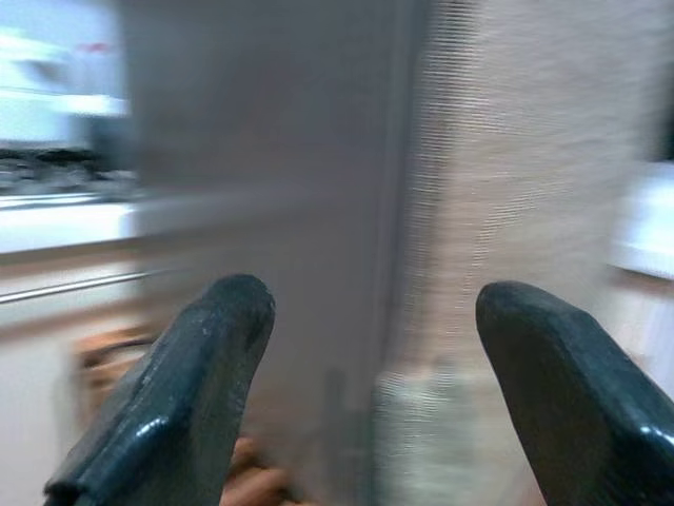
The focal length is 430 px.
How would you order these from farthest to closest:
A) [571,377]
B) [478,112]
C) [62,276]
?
[62,276] > [478,112] > [571,377]

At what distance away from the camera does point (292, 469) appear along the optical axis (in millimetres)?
364

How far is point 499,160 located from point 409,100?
51 mm

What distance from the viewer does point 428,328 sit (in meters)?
0.230

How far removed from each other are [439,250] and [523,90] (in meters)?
0.084

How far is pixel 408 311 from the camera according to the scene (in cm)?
23.2

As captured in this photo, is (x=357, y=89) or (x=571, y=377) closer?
(x=571, y=377)

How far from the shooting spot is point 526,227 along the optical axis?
22.9 cm

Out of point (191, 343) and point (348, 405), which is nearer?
point (191, 343)

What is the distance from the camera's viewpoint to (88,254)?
0.552 m

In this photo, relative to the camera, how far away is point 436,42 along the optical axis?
186mm

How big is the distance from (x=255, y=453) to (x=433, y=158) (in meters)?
0.334

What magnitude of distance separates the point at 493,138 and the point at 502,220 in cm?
4.3

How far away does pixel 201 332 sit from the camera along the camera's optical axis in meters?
0.069

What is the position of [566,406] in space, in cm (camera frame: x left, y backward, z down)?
(-3.5, -6.5, 2.3)

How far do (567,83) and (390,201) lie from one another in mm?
109

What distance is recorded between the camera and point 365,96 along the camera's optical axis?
0.215 m

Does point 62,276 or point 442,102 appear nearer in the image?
point 442,102

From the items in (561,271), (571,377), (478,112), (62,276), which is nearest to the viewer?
(571,377)

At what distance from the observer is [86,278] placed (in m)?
0.554

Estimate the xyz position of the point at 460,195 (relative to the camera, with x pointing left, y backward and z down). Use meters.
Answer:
(-0.058, -0.203, -0.029)

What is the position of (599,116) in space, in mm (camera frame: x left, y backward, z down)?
(-154, -250, -83)
